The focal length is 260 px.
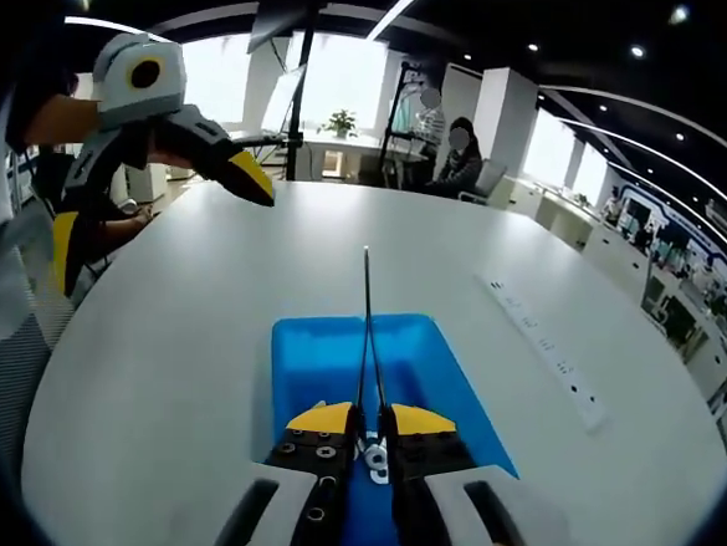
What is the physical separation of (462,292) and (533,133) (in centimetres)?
510.3

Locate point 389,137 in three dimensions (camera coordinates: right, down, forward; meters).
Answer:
(0.180, -0.983, 1.717)

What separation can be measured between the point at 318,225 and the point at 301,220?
37 millimetres

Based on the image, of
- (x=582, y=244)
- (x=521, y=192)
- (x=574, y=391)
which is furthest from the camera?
(x=521, y=192)

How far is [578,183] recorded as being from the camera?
155.99 inches

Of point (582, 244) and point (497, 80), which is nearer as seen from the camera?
point (582, 244)

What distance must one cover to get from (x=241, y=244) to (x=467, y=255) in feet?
1.228

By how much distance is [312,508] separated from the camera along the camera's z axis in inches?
1.62

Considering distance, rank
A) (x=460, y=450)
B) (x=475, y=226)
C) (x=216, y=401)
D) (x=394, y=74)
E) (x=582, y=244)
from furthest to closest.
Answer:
(x=394, y=74)
(x=582, y=244)
(x=475, y=226)
(x=216, y=401)
(x=460, y=450)

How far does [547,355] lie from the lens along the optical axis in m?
0.251

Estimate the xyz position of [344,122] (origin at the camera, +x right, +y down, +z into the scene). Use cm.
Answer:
(-23.2, -178.5, 274.9)

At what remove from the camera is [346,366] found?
202mm

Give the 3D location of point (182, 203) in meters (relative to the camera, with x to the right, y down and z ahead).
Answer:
(-0.405, -0.160, 0.471)

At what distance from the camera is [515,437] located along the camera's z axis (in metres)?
0.162

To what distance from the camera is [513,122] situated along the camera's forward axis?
312.6 centimetres

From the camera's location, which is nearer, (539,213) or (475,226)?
(475,226)

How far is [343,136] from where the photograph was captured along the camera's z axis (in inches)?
109.12

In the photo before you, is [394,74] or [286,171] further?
[394,74]

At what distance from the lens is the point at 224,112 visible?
10.669 ft

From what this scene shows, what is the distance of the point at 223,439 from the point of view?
13.4cm

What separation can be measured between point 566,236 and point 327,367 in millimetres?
3257

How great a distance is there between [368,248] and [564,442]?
36.1 cm

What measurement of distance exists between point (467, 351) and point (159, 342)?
0.306 meters
